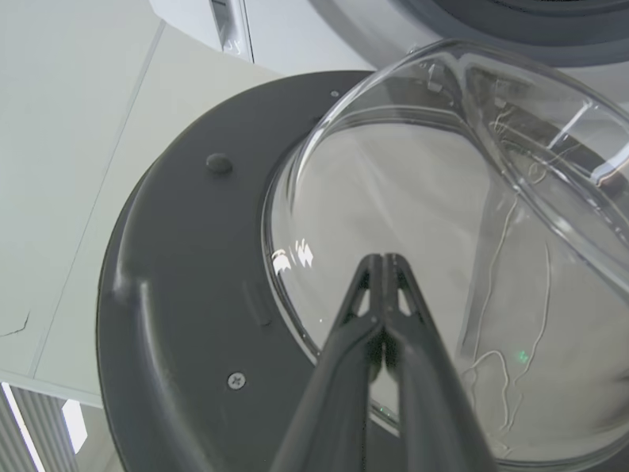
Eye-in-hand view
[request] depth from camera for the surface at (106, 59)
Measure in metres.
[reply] about 1.181 meters
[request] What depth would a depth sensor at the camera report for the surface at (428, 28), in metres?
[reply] about 0.388 meters
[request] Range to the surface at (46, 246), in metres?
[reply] about 1.073 meters
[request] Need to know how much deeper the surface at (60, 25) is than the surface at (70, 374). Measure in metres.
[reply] about 0.201 meters
